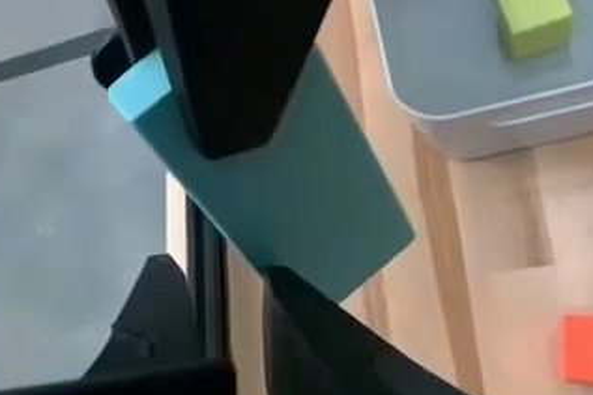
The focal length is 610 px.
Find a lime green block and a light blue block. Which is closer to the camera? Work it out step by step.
Lime green block: at (535, 6), depth ≈ 32.0 cm
Light blue block: at (298, 201), depth ≈ 11.0 cm
Depths: 11.0 < 32.0
Answer: light blue block
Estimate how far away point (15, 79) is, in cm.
188.5
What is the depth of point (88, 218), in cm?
158.8
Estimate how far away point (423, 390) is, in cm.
6.6
